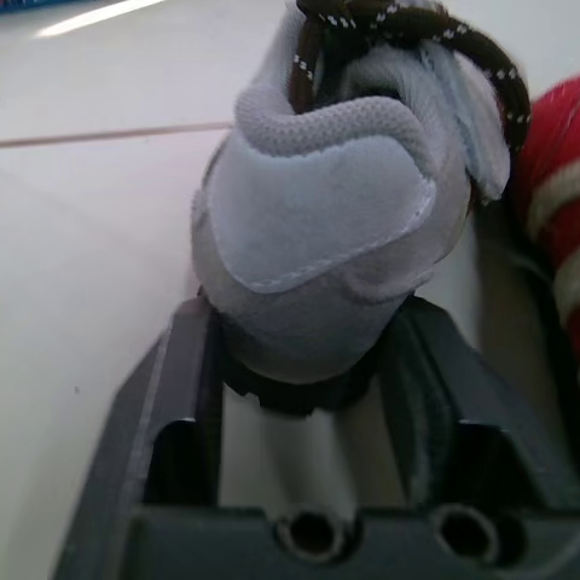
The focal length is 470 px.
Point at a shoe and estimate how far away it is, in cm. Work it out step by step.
Location: (330, 208)
Opposite edges: (234, 128), (451, 249)
Apparent span = sqrt((451 - 234)**2 + (249 - 128)**2) = 248 px
Actual span ~ 3.8 cm
Distance = focal length * actual span / apparent span = 470 * 3.8 / 248 = 7.2 cm
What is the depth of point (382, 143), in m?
0.065
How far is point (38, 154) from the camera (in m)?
0.192
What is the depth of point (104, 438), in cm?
6.6
